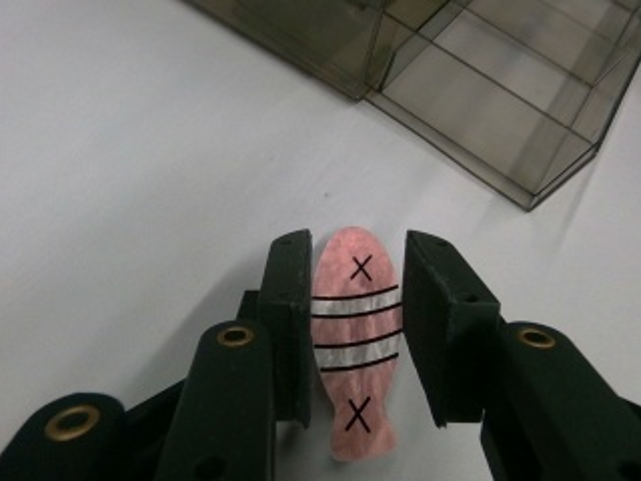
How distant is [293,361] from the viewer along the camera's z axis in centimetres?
7.3

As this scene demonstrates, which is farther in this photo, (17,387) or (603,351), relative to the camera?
(603,351)

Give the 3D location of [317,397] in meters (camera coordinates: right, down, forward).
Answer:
(-0.001, 0.033, 0.091)

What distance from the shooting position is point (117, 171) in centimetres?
12.8

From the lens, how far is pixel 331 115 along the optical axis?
0.151 m

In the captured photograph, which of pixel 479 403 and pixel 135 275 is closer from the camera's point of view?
pixel 479 403

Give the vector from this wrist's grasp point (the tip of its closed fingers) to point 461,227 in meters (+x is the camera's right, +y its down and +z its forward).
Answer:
(0.035, -0.012, 0.023)

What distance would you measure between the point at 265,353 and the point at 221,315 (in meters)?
0.053

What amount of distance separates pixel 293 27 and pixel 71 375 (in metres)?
0.121

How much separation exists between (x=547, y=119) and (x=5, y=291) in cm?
15.2

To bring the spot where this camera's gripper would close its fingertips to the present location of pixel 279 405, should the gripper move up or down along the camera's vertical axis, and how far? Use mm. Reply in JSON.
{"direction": "down", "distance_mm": 21}

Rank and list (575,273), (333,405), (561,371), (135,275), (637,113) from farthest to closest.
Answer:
(637,113)
(575,273)
(135,275)
(333,405)
(561,371)

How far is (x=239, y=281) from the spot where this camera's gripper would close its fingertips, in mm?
32

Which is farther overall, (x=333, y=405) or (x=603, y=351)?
(x=603, y=351)

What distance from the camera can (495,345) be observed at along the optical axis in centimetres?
6.9

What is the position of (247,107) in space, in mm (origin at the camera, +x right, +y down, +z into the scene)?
(-25, -45, 147)

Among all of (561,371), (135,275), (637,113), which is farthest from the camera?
(637,113)

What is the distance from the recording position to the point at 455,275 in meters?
0.078

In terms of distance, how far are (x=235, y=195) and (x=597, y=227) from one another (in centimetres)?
12.0

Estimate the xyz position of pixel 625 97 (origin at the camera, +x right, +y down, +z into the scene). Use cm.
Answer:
(12.7, -6.0, 18.0)

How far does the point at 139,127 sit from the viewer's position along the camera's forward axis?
0.449ft

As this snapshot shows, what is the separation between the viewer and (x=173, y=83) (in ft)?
0.483

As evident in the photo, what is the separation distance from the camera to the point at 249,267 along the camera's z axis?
12.0cm

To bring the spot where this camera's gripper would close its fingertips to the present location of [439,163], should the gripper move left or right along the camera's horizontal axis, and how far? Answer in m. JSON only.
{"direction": "right", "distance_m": 0.031}

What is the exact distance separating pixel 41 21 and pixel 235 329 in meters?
0.150

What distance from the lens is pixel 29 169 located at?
0.125 meters

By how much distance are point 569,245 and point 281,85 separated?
11.1 centimetres
